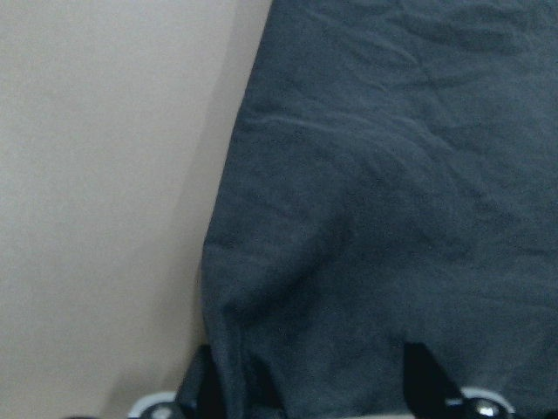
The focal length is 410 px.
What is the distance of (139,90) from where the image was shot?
0.183 m

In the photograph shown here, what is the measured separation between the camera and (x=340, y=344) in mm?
182

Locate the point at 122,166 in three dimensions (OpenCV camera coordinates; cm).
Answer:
(-6.7, -1.9, 17.3)

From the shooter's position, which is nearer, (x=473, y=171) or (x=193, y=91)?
(x=193, y=91)

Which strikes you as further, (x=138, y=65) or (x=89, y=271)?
(x=138, y=65)

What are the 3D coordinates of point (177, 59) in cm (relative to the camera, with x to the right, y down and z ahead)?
(-4.9, -7.3, 19.5)

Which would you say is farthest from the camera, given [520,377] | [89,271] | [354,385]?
[520,377]

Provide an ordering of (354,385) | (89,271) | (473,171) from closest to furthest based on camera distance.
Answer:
(89,271) < (354,385) < (473,171)

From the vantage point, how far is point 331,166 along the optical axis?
19.6 centimetres

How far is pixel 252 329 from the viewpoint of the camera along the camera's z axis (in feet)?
0.557

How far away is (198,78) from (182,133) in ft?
0.100

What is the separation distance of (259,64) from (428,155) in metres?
0.102

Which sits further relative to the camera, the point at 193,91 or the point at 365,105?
the point at 365,105

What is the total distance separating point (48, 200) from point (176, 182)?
0.167 feet

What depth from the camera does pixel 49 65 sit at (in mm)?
168

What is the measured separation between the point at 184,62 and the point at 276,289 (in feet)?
0.382

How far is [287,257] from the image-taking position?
0.578ft

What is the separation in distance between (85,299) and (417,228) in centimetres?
15.5

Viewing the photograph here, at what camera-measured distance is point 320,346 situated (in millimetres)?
179

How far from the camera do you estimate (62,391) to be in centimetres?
14.6

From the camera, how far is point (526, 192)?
0.232 metres

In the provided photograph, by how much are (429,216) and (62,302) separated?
0.172 metres

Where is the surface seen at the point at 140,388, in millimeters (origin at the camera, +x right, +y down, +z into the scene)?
(-54, 69, 157)
